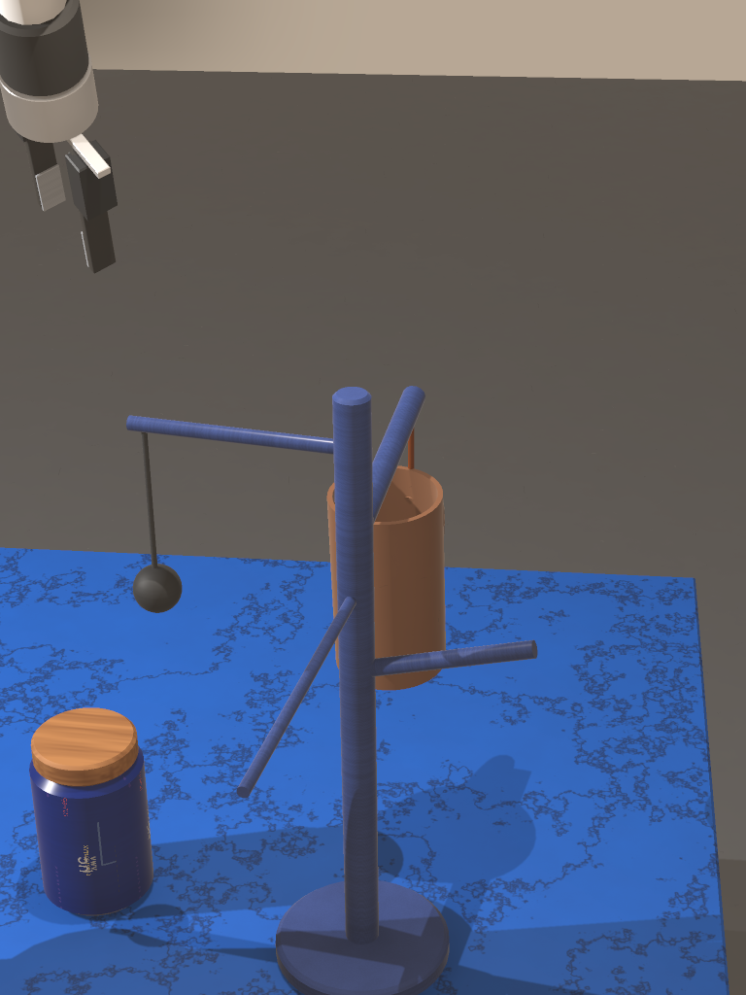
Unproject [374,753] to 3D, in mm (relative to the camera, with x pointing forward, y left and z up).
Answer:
(1045, -1, -141)

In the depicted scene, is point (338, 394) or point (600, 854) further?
point (600, 854)

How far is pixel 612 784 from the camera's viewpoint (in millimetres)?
1258

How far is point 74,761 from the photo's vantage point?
3.604 ft

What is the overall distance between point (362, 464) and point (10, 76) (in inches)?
14.24

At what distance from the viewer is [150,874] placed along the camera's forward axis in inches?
45.72

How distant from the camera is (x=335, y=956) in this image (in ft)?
3.594

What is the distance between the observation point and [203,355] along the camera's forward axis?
3.494m

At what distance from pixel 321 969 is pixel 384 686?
0.542 feet

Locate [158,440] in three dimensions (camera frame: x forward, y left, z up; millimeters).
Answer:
(3189, 360, 95)

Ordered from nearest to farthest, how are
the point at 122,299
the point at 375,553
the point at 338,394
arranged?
the point at 338,394, the point at 375,553, the point at 122,299

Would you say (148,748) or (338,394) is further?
(148,748)

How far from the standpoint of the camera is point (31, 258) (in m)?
3.930

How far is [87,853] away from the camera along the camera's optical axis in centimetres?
111.9

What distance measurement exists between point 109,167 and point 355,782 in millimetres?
407

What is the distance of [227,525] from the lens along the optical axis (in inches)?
115.41

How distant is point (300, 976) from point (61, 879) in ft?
0.524
